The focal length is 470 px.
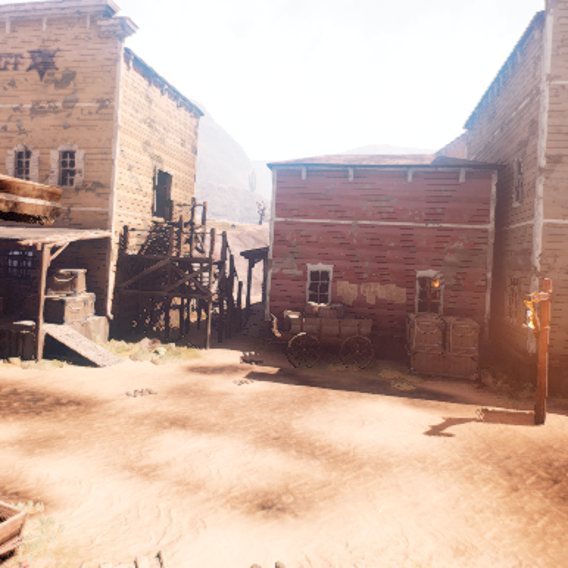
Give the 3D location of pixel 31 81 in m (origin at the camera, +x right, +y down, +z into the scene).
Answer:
(-10.01, -8.01, 17.77)

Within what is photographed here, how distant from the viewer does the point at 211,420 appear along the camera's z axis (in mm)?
10274

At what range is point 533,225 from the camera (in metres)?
14.1

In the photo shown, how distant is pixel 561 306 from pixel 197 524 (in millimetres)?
12017

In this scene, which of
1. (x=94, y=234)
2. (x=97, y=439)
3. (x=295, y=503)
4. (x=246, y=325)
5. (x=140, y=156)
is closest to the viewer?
(x=295, y=503)

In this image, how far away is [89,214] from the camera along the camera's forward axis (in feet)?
57.6

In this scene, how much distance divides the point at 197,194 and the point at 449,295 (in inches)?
2469

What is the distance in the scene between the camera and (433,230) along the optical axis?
56.4 feet

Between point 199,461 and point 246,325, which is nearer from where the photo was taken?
point 199,461

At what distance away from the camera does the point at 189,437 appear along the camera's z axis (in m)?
9.27

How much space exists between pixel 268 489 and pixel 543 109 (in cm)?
1287

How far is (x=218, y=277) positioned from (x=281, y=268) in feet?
8.10

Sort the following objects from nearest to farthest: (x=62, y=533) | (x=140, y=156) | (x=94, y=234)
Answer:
(x=62, y=533) < (x=94, y=234) < (x=140, y=156)

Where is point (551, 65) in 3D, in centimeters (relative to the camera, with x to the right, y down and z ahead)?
(771, -637, 1357)

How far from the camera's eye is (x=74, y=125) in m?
17.5

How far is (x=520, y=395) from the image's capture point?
1379 centimetres

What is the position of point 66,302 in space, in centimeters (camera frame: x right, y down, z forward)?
(-718, 57, 1529)

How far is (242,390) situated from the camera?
12.6 metres

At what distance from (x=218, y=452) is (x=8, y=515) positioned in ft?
12.2

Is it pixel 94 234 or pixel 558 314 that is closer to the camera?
pixel 558 314

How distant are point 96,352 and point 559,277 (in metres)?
14.0

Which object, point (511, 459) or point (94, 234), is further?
point (94, 234)

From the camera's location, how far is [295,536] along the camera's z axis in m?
6.31
